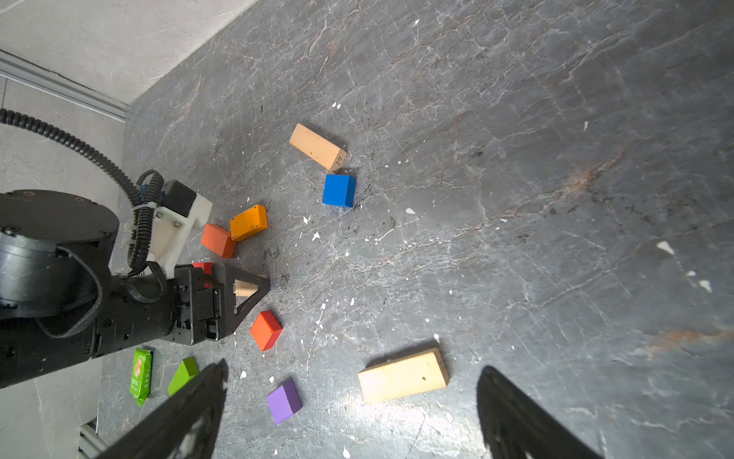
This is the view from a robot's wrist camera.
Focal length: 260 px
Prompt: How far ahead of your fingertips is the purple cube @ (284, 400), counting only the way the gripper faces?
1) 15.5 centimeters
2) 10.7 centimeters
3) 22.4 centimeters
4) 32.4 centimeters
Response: 2

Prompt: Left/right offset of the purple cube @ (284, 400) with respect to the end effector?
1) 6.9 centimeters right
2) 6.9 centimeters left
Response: 2

